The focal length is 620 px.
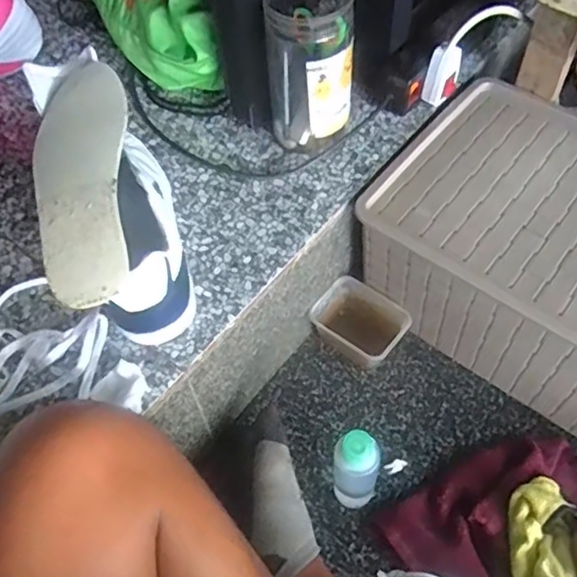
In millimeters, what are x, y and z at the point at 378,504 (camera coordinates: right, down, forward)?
(97, 232, 664)

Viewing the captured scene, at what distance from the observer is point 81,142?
580 mm

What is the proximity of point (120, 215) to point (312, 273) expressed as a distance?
0.793ft

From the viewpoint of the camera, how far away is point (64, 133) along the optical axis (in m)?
0.595

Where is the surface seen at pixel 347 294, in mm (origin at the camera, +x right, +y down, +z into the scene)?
(74, 8, 773)

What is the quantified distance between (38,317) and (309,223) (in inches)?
11.28

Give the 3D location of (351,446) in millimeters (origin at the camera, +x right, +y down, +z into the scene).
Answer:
(58, 145, 567)

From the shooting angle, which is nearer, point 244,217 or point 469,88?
point 244,217

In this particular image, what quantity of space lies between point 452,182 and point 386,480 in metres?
0.337

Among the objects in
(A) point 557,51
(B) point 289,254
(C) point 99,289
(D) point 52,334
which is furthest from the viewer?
(A) point 557,51

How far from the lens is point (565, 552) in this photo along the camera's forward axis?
0.594 meters

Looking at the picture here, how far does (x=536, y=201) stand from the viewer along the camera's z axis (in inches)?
26.53

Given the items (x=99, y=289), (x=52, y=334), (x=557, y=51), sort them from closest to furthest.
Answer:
(x=99, y=289) → (x=52, y=334) → (x=557, y=51)

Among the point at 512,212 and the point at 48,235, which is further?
the point at 512,212

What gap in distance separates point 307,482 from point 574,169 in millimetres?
458

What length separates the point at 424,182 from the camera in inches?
27.24

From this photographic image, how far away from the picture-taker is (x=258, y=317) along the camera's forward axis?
2.080 ft

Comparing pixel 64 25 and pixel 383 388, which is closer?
pixel 383 388

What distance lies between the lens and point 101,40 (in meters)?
0.872

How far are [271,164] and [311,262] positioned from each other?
0.130 metres

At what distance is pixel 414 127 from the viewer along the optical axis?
738 millimetres

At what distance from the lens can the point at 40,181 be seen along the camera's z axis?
1.870 feet

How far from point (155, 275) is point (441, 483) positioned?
0.375 meters
